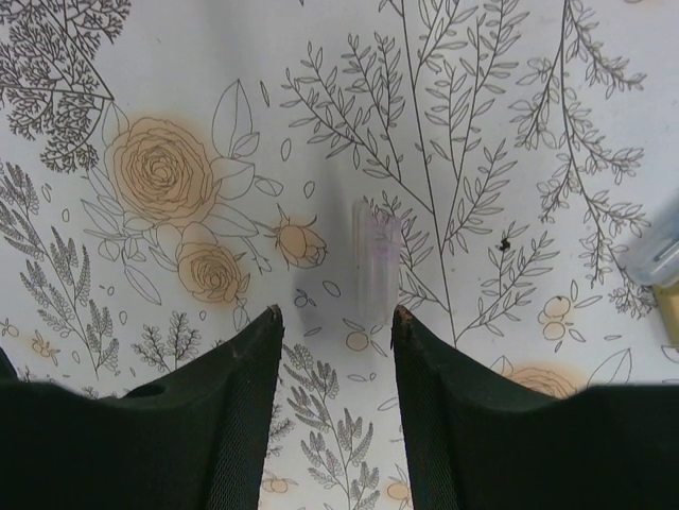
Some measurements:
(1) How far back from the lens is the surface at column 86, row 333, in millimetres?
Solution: Depth: 185 mm.
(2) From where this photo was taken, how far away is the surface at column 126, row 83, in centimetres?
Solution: Close to 13.9 cm.
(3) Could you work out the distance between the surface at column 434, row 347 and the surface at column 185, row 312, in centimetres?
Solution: Roughly 11.3 cm in a straight line.
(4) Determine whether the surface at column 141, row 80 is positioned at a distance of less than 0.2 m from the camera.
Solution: Yes.
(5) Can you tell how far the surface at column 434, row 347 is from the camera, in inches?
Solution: I'd estimate 4.1 in.
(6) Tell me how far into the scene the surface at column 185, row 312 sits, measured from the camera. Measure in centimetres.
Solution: Maybe 17.4 cm.
